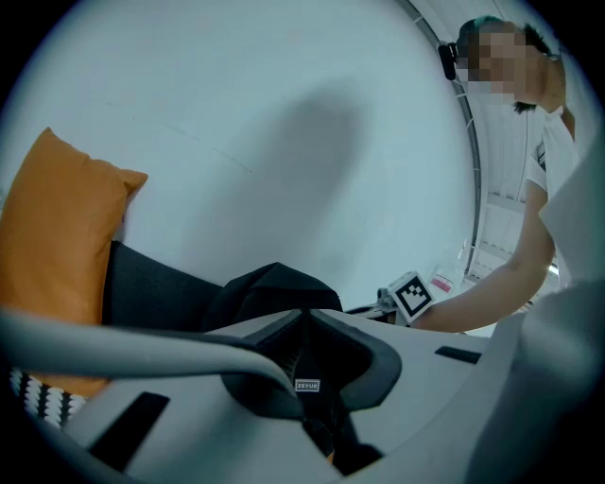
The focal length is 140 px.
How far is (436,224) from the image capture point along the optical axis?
74.6cm

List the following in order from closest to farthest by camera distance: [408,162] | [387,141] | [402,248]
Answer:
[387,141] < [408,162] < [402,248]

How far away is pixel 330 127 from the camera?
0.317m

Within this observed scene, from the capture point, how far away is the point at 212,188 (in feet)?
0.872

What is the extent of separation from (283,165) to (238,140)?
11.5 centimetres

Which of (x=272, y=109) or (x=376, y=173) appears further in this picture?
(x=376, y=173)

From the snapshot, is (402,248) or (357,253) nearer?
(357,253)

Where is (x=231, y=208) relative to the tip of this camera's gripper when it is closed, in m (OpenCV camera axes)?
(-0.170, -0.126, 0.186)

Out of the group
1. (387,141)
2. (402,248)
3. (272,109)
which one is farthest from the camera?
(402,248)

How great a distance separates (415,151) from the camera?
0.471 metres

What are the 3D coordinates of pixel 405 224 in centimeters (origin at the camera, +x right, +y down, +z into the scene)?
(46.8, -7.5, 57.4)

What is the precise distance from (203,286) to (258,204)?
0.802 ft

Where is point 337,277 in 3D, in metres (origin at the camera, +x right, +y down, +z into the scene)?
(0.122, 0.133, 0.499)

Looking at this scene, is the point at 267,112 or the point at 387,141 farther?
the point at 387,141

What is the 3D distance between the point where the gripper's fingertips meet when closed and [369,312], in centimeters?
18.9

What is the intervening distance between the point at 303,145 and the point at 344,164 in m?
0.132

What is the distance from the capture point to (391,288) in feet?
0.678

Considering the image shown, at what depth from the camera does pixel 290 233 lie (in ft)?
1.232

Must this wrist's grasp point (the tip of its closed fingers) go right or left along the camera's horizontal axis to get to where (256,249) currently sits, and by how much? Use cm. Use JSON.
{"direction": "left", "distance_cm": 12.6}

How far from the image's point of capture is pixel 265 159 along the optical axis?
0.951 feet

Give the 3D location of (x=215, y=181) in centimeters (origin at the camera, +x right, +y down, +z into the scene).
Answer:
(-18.8, -12.8, 26.3)

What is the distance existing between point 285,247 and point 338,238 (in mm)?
173

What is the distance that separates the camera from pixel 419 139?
0.461 m

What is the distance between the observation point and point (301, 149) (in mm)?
313

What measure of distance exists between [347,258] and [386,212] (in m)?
0.237

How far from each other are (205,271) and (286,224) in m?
0.241

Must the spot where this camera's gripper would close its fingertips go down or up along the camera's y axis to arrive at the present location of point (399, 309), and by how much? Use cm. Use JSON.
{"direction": "down", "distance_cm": 5.9}
